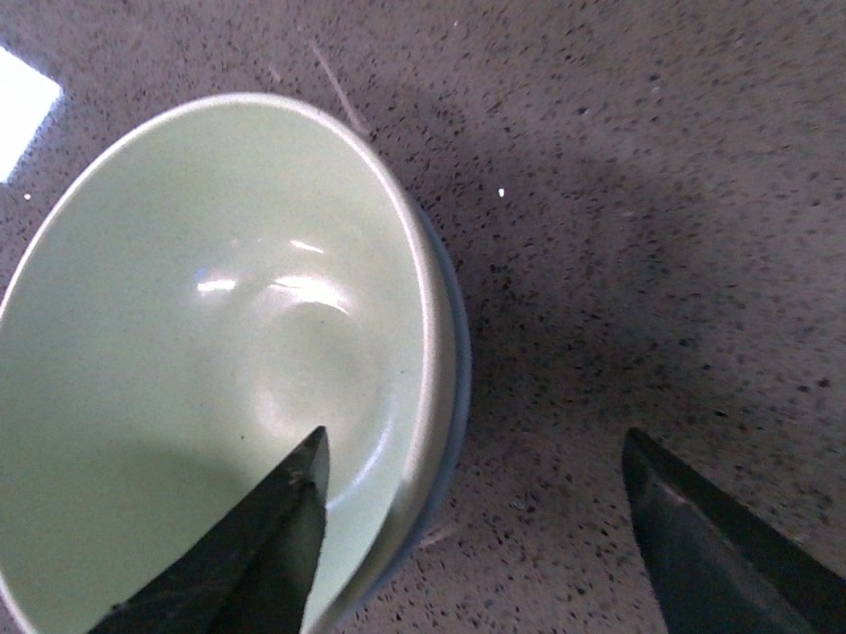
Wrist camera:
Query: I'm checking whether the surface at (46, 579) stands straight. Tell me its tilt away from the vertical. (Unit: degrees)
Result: 7 deg
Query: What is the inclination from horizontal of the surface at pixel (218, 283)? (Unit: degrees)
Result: 51 deg
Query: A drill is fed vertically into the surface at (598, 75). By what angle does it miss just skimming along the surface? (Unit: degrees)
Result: 90 deg
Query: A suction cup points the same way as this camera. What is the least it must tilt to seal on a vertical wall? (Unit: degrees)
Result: 68 deg
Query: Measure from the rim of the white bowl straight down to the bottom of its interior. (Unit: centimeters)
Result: 6.7 cm
